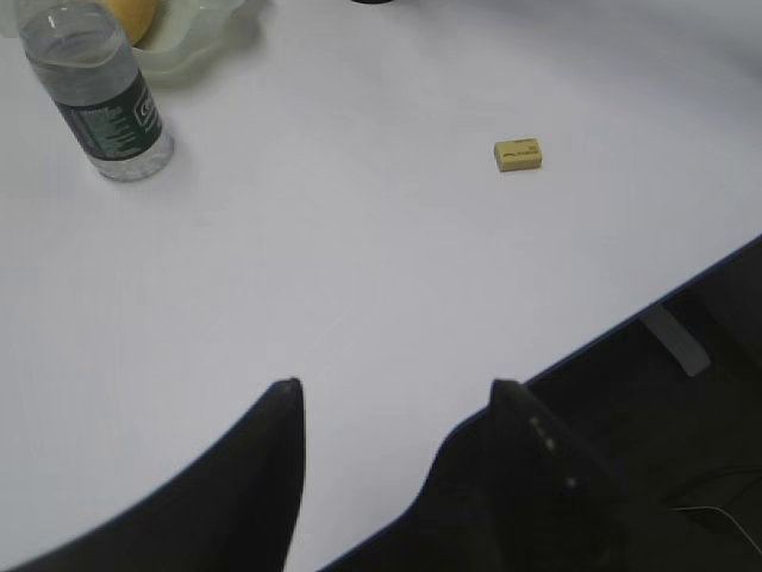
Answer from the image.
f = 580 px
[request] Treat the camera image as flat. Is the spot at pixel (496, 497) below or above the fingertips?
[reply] below
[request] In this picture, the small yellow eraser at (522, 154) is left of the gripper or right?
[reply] right
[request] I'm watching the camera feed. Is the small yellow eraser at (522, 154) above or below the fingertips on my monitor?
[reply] above
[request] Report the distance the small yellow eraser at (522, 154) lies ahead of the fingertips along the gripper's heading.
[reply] 34.2 centimetres
